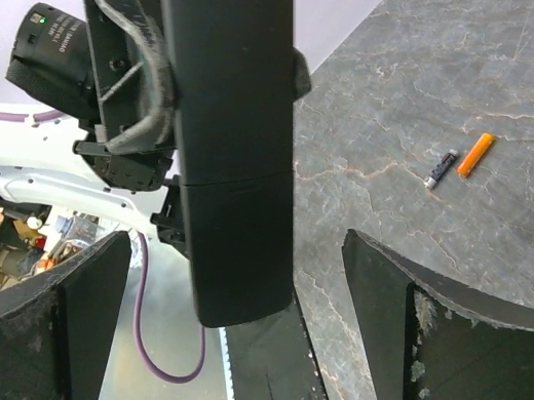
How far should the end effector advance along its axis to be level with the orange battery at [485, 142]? Approximately 17.4 cm
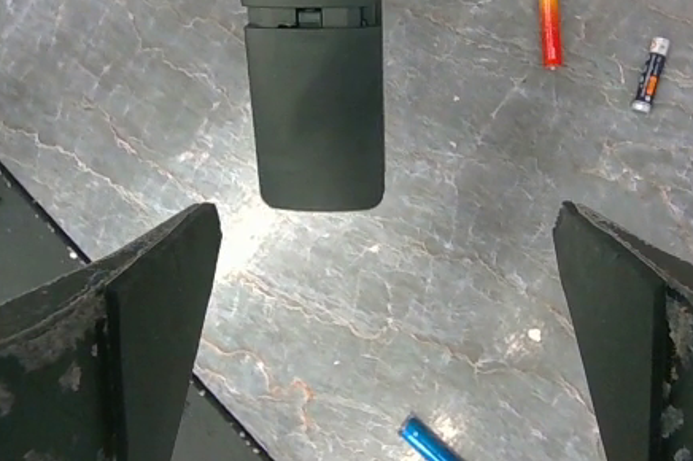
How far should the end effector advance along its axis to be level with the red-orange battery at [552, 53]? Approximately 17.3 cm
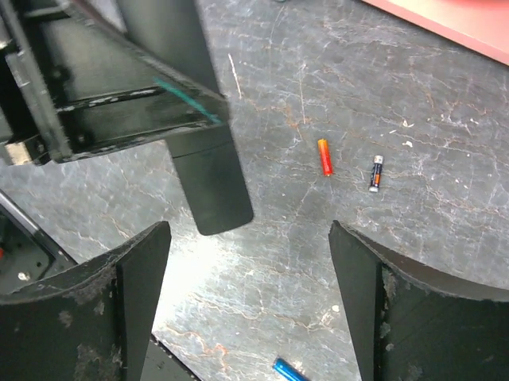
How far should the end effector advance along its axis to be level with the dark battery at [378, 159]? Approximately 16.7 cm
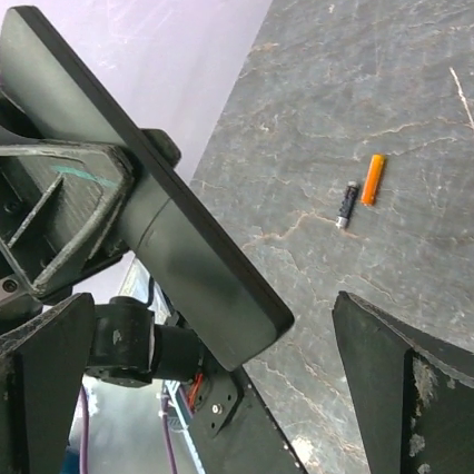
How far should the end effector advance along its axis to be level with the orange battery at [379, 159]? Approximately 20.8 cm
